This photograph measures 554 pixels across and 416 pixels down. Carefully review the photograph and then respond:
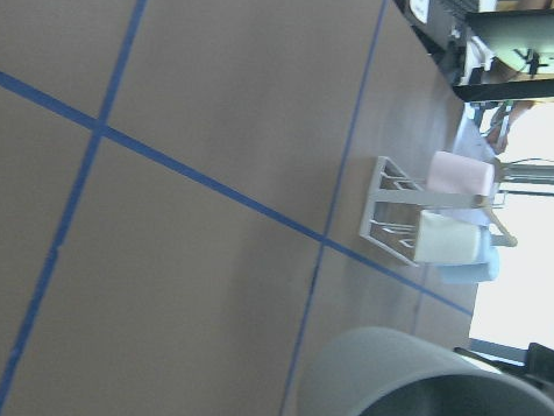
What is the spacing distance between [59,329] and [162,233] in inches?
4.92

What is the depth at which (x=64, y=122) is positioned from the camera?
41.9 centimetres

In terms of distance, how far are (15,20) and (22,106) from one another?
6.1cm

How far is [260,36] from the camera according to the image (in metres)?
0.600

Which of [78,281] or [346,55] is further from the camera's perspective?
[346,55]

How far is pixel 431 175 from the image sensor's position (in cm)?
81.4

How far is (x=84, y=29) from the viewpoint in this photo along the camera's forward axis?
425mm

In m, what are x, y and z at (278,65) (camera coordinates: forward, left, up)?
(0.632, -0.002, 0.167)

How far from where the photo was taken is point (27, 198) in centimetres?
40.1

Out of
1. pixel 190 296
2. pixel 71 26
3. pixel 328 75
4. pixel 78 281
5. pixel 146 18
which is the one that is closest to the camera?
pixel 71 26

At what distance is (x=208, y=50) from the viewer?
0.538 meters

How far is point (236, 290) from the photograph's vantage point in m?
0.609

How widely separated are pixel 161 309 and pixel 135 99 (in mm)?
199

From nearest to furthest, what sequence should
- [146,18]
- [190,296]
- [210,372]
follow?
[146,18]
[190,296]
[210,372]

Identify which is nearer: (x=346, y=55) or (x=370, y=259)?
(x=346, y=55)

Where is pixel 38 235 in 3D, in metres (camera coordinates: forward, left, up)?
(0.412, 0.182, -0.021)

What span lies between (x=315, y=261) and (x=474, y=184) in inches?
10.34

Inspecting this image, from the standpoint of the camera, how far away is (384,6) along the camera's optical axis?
833 millimetres

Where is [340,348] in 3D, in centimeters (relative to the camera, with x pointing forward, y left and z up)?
(19.9, -2.3, -5.1)

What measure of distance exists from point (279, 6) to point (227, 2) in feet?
0.302

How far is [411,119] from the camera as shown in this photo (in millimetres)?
955

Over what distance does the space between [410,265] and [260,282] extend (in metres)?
0.454

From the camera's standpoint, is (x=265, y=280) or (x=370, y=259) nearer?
(x=265, y=280)
